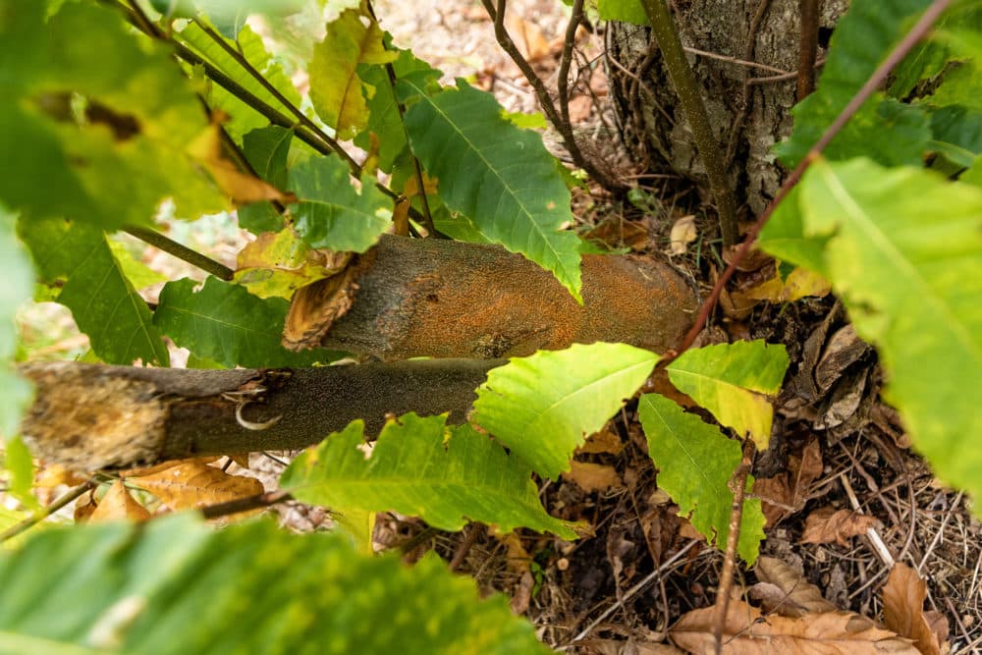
Please tell me the depth of the dark brown branch at x=215, y=399 as seen from the camera. I need it in millimetres. A rough figure will do.
Answer:
442
In this picture, how far from the camera is the brown dried leaf at x=197, y=485, in millimetres? A rough figure will do.
Answer:
549
